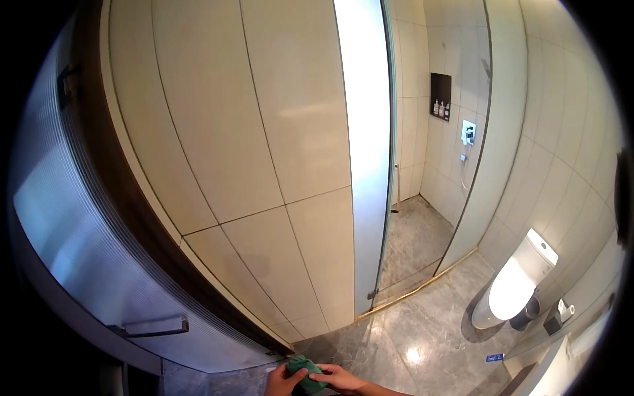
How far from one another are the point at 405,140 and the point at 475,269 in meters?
1.499

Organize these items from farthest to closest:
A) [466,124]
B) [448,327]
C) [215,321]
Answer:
[466,124] > [448,327] > [215,321]

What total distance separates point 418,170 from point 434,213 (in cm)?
55.6

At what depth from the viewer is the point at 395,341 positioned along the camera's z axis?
115.6 cm

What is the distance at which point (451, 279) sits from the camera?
4.786ft

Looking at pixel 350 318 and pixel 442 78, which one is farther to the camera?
pixel 442 78

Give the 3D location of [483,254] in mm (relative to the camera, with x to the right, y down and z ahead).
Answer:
(1589, 535, 1459)

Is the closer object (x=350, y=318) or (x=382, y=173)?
(x=382, y=173)

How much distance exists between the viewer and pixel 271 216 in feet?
1.865

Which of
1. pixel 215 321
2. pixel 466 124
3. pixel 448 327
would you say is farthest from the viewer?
pixel 466 124

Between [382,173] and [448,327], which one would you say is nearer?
[382,173]

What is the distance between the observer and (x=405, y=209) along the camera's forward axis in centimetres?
224.3

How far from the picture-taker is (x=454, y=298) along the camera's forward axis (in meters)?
1.307

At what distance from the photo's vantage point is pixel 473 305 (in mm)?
1172

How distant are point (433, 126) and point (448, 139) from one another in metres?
0.235

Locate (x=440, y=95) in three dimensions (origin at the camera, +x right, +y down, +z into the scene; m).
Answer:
(1.178, -1.036, 1.558)

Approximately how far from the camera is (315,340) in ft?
4.198

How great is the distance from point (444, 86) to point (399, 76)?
1.512 ft

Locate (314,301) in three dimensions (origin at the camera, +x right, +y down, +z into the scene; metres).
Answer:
(-0.031, 0.517, 0.939)

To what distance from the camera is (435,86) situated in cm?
155.7

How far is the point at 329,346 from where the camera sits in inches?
48.41

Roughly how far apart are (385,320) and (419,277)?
0.501 metres

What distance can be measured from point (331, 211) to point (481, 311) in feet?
5.014
